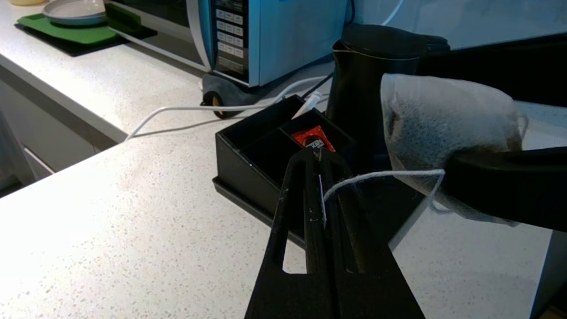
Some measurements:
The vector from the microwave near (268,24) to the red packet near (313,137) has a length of 255 mm.
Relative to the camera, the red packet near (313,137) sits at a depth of 534 mm.
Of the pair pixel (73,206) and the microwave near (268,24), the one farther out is the microwave near (268,24).
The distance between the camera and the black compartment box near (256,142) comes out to 470 mm.
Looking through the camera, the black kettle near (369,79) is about 483 mm away.
